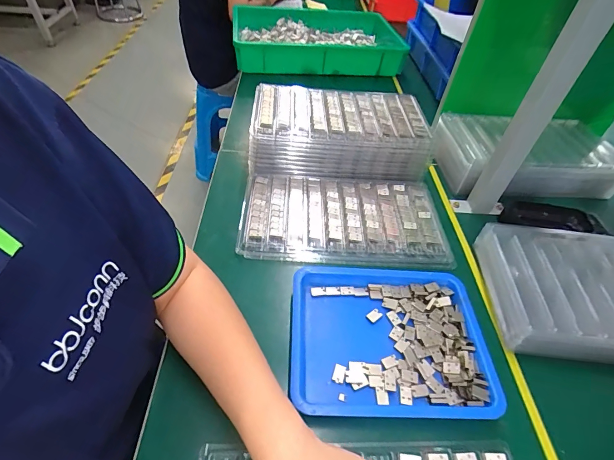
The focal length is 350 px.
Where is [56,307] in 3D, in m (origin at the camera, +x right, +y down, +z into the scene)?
(-0.144, 0.044, 0.201)

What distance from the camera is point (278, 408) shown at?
28.6 centimetres

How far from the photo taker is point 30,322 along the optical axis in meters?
0.181

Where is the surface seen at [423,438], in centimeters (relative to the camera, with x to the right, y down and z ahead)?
(11.5, 20.6, 34.5)

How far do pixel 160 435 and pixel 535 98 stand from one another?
22.21 inches

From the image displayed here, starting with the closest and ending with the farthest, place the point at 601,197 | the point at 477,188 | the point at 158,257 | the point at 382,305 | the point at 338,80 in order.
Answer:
the point at 158,257 → the point at 382,305 → the point at 477,188 → the point at 601,197 → the point at 338,80

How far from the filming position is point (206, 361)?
31.9 centimetres

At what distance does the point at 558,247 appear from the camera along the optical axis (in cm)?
52.0

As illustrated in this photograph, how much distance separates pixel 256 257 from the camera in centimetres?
48.2

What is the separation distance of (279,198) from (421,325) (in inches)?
10.73

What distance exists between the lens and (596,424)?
42.8cm

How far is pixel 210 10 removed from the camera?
4.019 ft

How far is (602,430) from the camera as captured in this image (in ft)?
1.401

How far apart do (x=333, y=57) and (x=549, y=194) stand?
0.581m

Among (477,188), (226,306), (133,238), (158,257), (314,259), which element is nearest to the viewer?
(133,238)

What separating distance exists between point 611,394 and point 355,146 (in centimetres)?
46.4

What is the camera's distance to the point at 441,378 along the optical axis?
0.378 metres

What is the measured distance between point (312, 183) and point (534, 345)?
14.52 inches

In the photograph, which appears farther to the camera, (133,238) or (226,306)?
(226,306)

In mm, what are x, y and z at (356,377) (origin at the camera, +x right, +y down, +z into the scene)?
(52, 157, 372)

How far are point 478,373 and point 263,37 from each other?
1.038m

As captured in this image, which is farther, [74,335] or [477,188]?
[477,188]

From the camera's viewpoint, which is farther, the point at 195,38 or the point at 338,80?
the point at 195,38
